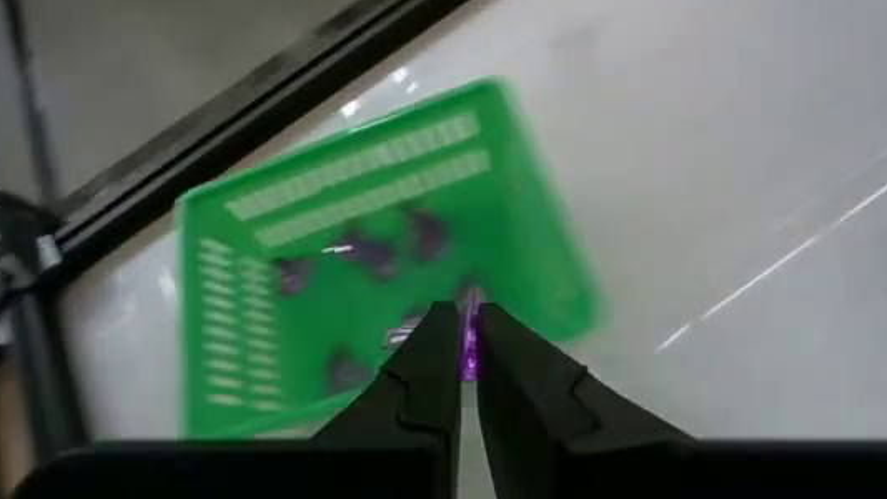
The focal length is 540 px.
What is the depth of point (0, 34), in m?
2.14
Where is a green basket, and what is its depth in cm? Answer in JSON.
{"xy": [383, 285], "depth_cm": 25.7}
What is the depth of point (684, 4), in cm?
28.6
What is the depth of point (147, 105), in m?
1.71
